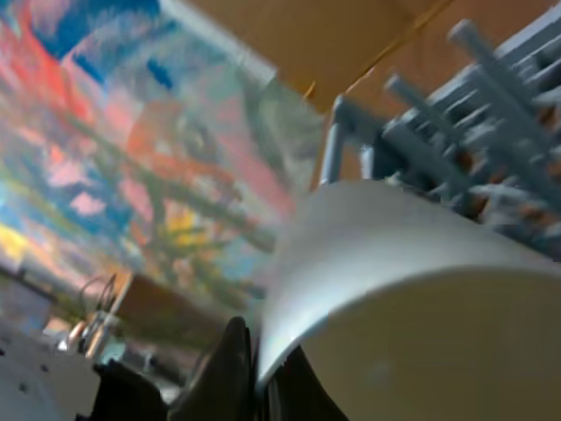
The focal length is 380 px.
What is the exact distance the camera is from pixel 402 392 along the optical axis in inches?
4.94

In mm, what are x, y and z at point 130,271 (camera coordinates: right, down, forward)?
(-593, 242, 1452)

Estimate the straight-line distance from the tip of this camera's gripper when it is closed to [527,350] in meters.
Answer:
0.08

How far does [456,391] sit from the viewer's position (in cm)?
12.3

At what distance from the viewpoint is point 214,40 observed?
2.034ft

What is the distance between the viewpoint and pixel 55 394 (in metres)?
0.24

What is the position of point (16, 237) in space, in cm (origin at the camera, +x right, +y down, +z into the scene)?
(-107.9, 11.3, 146.3)

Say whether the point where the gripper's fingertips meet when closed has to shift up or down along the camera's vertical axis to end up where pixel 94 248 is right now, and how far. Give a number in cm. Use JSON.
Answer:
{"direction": "down", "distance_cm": 10.8}

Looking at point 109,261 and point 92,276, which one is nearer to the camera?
point 109,261

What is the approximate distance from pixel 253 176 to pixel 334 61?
1.120ft

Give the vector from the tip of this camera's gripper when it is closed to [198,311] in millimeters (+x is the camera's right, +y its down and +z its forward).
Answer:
(-345, 397, 1501)

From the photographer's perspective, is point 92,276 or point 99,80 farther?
point 92,276

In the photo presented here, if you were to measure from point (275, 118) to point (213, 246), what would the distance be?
1.830 feet

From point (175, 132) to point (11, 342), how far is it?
0.63 m

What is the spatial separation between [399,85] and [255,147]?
0.53 meters

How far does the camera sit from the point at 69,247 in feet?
4.63

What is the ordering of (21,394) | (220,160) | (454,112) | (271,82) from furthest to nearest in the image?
(220,160) → (271,82) → (454,112) → (21,394)

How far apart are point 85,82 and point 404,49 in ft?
2.02

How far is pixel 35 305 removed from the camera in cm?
141.9

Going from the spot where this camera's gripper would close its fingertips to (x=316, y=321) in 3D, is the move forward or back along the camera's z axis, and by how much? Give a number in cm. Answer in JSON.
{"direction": "back", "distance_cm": 2.5}

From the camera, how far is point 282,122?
28.74 inches

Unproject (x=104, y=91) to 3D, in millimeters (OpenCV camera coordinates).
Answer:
(-369, -249, 764)

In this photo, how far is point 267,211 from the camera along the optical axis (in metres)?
0.96

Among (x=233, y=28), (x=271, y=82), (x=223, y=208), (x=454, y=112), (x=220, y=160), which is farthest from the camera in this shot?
(x=223, y=208)

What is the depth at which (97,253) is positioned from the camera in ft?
4.56

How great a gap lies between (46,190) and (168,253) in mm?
433

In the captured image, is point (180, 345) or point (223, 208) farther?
point (180, 345)
